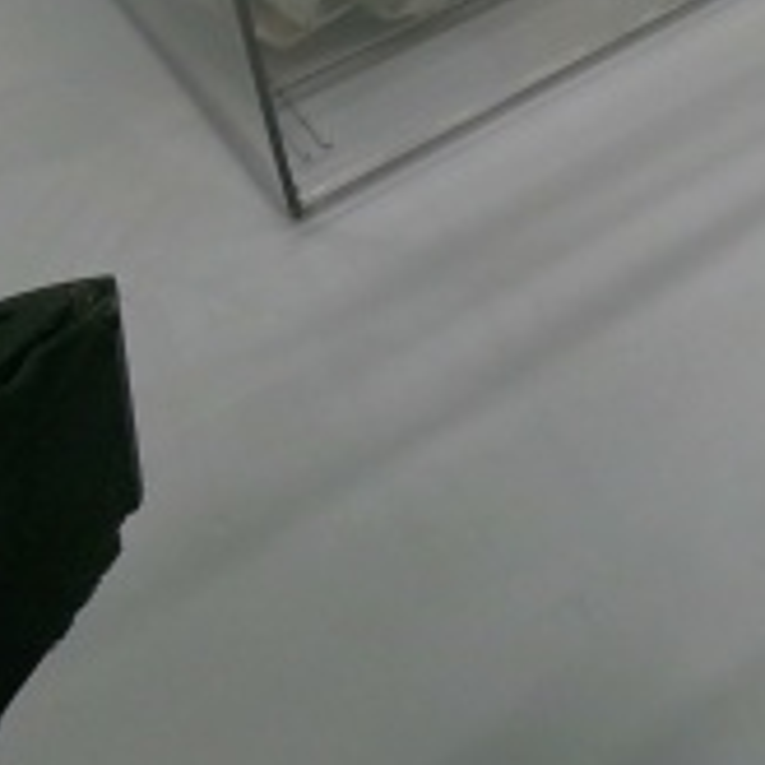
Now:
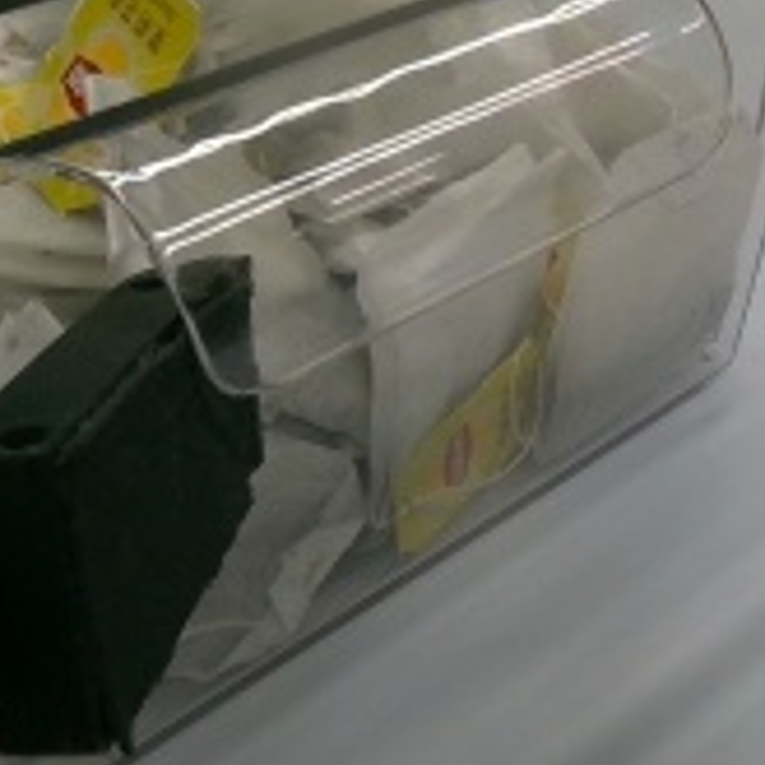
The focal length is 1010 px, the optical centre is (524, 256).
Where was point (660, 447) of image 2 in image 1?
out of view
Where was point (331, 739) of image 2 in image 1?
[582, 177]
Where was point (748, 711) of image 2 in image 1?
out of view
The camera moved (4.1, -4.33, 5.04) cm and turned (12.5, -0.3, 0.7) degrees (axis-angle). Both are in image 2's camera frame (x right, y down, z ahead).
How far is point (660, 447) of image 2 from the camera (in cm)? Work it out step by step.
Same point in image 1: out of view, so can't triangulate
Estimated depth ≈ 18.8 cm
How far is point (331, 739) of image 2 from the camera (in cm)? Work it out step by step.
Same point in image 1: (582, 177)
Lens distortion: small
With the camera's turn undone = (582, 177) rotated by (-12.5, 0.3, -0.7) degrees = (588, 398)
Disparity in y = 398 − 739 = -341 px
Pixels from centre = 398 − 256 = 142 px
Depth = (focal length × move down − pixels from centre × move ahead) / disparity = (1010 × (-4.33) − 142 × 5.04) / (-341) = (-4373.3 − 715.68) / (-341) = -5088.98 / (-341) = 14.9 cm
